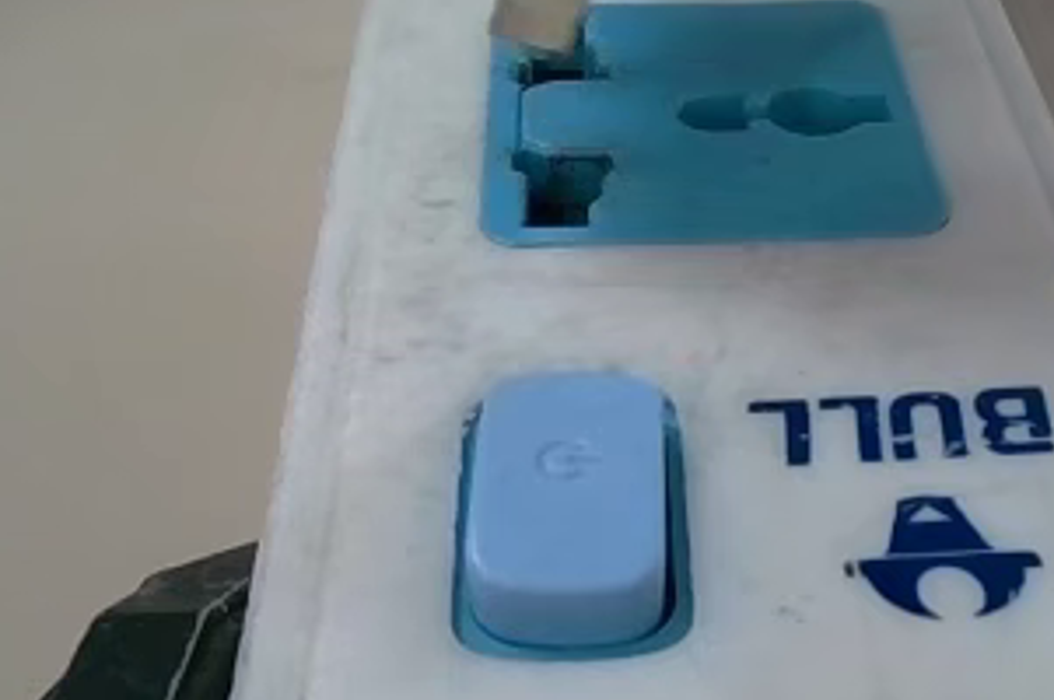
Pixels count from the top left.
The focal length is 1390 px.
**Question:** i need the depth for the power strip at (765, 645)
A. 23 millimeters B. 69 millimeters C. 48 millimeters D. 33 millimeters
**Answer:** B.

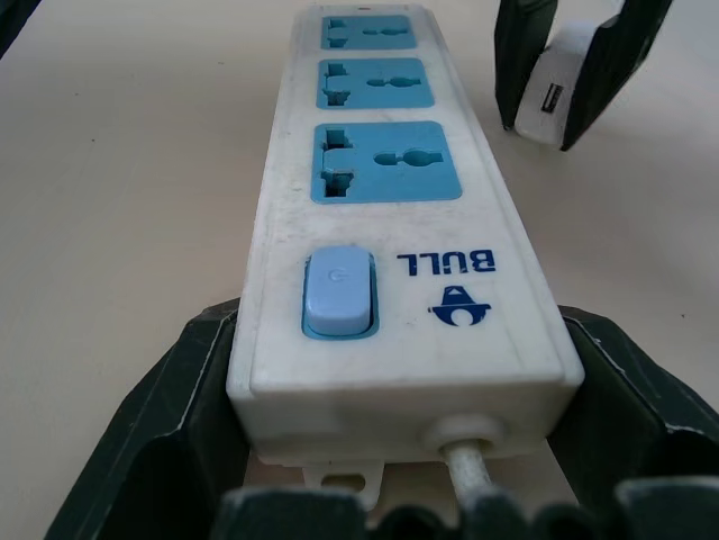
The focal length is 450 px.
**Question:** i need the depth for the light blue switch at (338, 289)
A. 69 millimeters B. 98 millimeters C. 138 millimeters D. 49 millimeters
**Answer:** A.

